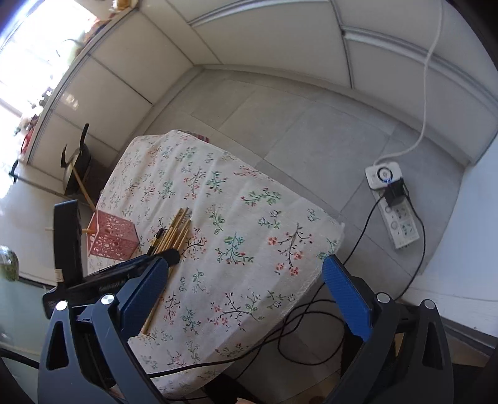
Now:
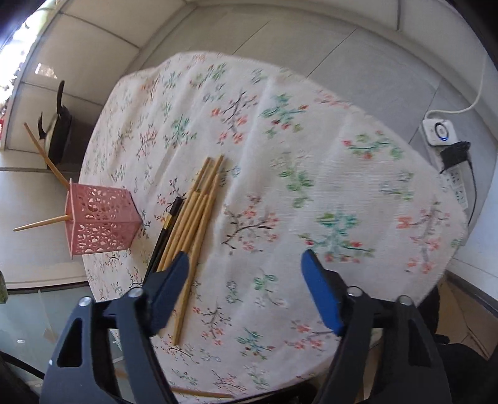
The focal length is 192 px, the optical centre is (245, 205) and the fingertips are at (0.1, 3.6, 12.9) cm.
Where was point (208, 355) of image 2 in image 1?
[165, 335]
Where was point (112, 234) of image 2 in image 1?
[118, 247]
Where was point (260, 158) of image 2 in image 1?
[202, 207]
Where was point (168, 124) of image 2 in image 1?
[161, 183]
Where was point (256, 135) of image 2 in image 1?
[201, 195]
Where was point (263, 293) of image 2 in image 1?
[196, 283]
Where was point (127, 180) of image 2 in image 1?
[133, 216]
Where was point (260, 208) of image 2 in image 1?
[199, 234]
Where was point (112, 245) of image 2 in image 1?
[117, 255]
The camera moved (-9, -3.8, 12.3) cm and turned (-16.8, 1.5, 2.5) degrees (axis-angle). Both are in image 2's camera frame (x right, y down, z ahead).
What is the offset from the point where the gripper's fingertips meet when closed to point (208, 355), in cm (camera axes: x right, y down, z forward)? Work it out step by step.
Match in image 1: (165, 335)
Lens distortion: large, but it mostly cancels out here
With the camera's turn undone = (165, 335) rotated by (16.8, -1.5, -2.5) degrees = (174, 269)
Parallax in y = 269 - 355 = -86 px
Pixels from centre = 269 - 205 = 64 px
Depth = (focal length * move down - pixels from centre * move ahead) / parallax = (192 * (-3.8) - 64 * 12.3) / (-86) = (-729.6 - 787.2) / (-86) = -1516.8 / (-86) = 17.6 cm
Right of the camera ≈ -4.6 cm
Down from the camera ≈ 18.2 cm
From the fingertips = (right, down, depth) - fingertips = (-4.6, 18.2, 17.6) - (0.1, 3.6, 12.9) = (-4.7, 14.6, 4.7) cm
Between the fingers? no
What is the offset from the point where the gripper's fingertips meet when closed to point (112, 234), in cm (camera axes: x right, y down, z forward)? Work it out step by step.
Match in image 1: (118, 247)
Lens distortion: too large to triangulate
Depth by eye ≈ 20.7 cm
Right of the camera ≈ -17.6 cm
Down from the camera ≈ 3.9 cm
From the fingertips = (right, down, depth) - fingertips = (-17.6, 3.9, 20.7) - (0.1, 3.6, 12.9) = (-17.7, 0.3, 7.8) cm
Between the fingers? no
